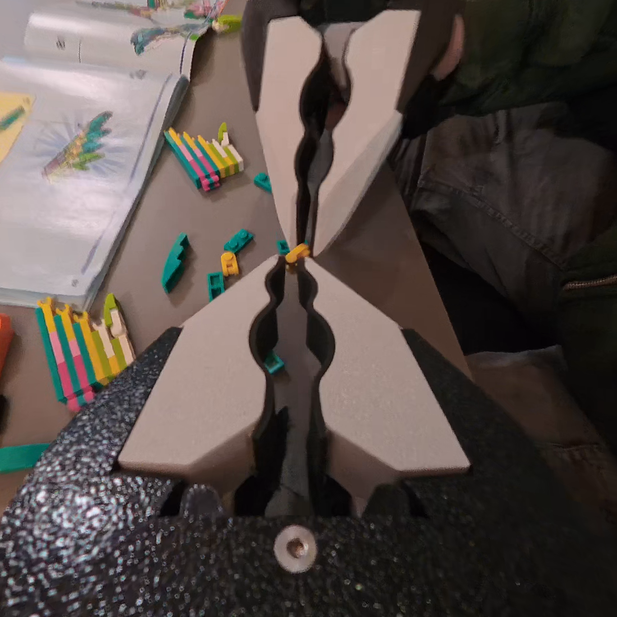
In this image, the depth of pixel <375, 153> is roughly 143 mm.
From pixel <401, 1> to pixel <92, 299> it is 188 mm.
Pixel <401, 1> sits 141 mm from the camera.
